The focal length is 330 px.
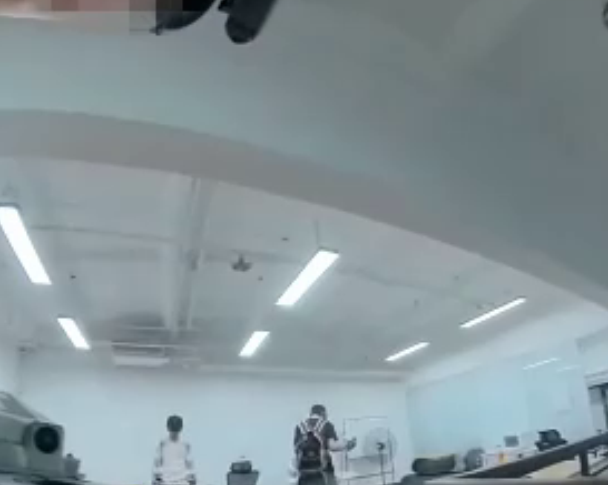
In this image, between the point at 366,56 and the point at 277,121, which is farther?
the point at 366,56

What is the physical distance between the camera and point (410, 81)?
6.633ft

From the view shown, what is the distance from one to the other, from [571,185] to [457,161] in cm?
165.8

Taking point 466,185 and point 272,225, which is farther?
point 272,225

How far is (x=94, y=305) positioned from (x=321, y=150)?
4.421 metres

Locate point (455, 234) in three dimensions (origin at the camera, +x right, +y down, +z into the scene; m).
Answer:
(0.762, -0.071, 1.656)

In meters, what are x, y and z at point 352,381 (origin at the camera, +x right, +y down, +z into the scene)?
(0.759, 2.207, 5.047)

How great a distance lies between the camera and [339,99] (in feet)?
5.250

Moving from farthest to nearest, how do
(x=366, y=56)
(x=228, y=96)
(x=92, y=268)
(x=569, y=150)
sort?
(x=92, y=268), (x=569, y=150), (x=366, y=56), (x=228, y=96)

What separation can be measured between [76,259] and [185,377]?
245.5cm

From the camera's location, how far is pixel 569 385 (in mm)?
3335

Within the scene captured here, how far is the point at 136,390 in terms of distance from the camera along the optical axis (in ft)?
15.542

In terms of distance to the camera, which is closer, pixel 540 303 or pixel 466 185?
pixel 466 185

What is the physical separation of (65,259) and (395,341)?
15.030 feet

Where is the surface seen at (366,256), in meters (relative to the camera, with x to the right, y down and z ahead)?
(0.707, 0.150, 3.893)

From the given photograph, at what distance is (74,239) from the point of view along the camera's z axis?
10.834ft

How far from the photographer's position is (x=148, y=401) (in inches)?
184.48

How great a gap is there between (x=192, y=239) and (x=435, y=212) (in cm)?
253.9

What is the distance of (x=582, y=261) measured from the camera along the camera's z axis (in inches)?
80.49

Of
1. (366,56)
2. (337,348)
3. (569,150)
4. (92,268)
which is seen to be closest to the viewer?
(366,56)

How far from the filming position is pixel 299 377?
17.286 feet

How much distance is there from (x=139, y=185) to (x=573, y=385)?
5.416 m

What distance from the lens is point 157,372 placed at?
16.259ft
